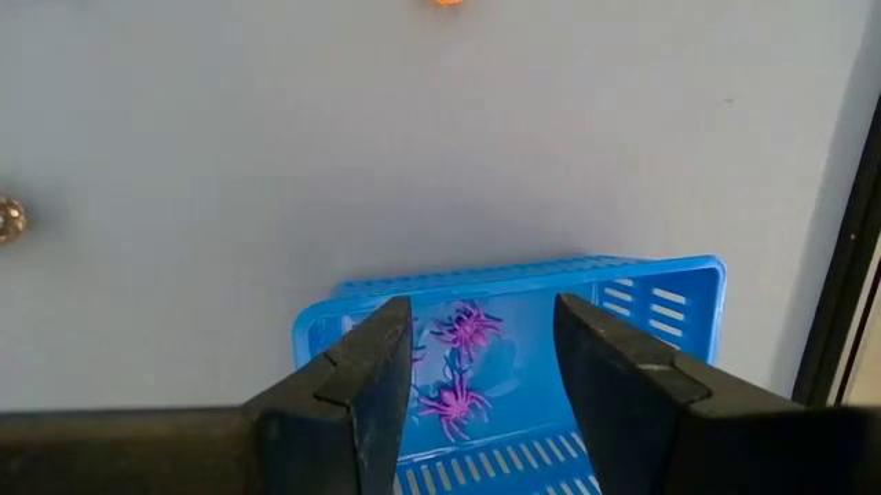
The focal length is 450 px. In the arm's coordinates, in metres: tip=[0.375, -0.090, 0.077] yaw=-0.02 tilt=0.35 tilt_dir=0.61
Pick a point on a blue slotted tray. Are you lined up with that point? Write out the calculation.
Blue slotted tray: at (661, 297)
Going straight down, the gripper lands at: (450, 296)
Error right in the image ≈ 0.100 m
Error up in the image ≈ -0.014 m
Image right, in the arm's axes = (cos(yaw), sin(yaw)) = (cos(-0.02), sin(-0.02)) = (1.000, -0.020)
Image up, in the arm's axes = (-sin(yaw), cos(yaw)) = (0.020, 1.000)
Move = error right × image right + error up × image up = 0.100 × (1.000, -0.020) + (-0.014) × (0.020, 1.000) = (0.100, -0.016) m
Target = tip + move = (0.375, -0.090) + (0.100, -0.016) = (0.475, -0.106) m
Length of the move = √(0.100² + (-0.016)²) = 0.101 m
Lined up (within 0.02 m)? 0.101 ≥ 0.02, so no
